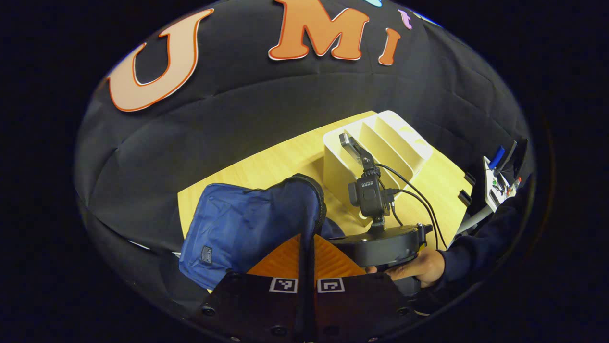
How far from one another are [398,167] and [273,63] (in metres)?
0.479

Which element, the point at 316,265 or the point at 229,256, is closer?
the point at 316,265

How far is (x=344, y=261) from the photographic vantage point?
0.288ft

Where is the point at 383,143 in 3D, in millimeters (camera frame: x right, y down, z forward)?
(227, -91, 392)

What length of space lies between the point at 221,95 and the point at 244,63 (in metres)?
0.115

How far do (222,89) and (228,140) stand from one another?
8.11 inches

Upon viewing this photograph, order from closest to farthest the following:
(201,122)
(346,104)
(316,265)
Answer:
(316,265) < (201,122) < (346,104)

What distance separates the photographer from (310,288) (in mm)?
60

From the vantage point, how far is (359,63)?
43.9cm

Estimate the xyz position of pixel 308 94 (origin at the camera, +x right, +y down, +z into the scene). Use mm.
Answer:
(14, -306, 472)

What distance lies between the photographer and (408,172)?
0.362 meters

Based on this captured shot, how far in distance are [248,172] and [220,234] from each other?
292mm

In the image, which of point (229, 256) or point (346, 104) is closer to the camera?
point (229, 256)

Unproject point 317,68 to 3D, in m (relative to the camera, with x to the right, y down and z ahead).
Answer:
(0.045, -0.377, 0.390)

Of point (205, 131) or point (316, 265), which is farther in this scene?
point (205, 131)

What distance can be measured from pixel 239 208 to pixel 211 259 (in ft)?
0.557

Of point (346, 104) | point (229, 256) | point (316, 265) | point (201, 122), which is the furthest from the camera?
point (346, 104)

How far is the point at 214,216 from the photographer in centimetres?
32.5

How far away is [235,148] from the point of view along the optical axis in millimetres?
513

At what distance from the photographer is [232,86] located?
0.315 metres

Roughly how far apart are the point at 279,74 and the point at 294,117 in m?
0.211

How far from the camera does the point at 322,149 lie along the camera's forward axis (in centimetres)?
60.7

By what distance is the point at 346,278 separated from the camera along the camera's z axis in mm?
63
